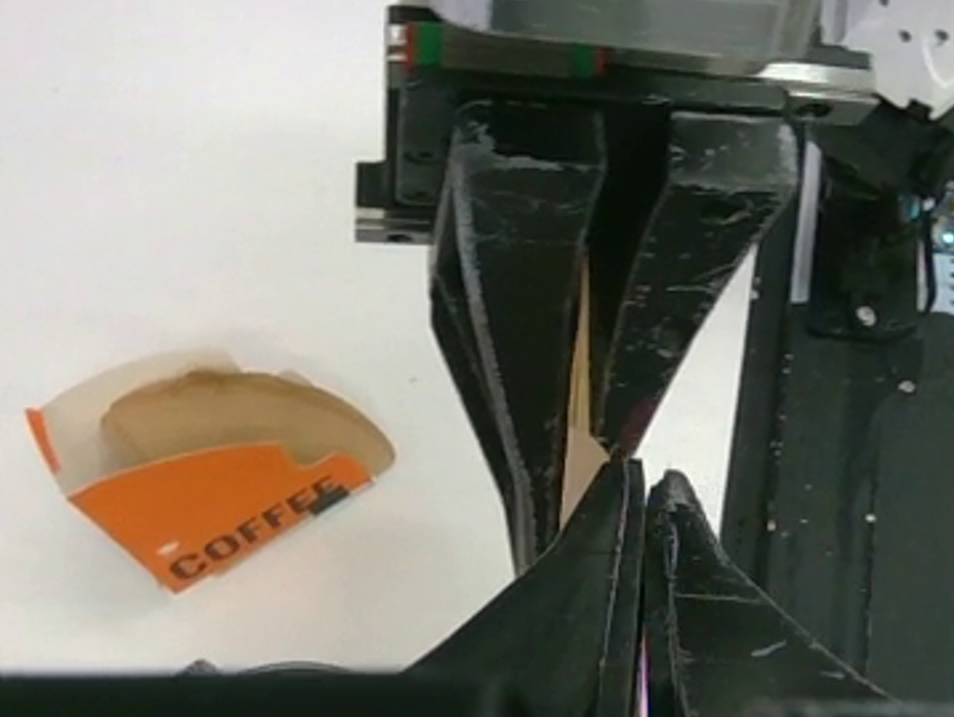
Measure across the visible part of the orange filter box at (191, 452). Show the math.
True span ≈ 13.1 cm
Endpoints: (88, 513), (309, 384)
Span in pixels = √((309 - 88)² + (513 - 384)²) = 256 px
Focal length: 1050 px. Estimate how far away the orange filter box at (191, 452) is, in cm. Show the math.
Depth = focal length · true span / span in pixels = 1050 · 13.1 / 256 = 53.7 cm
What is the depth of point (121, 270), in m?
0.68
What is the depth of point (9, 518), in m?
0.61
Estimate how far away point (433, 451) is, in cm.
63.2
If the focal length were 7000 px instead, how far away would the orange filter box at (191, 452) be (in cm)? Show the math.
Depth = focal length · true span / span in pixels = 7000 · 13.1 / 256 = 358.2 cm
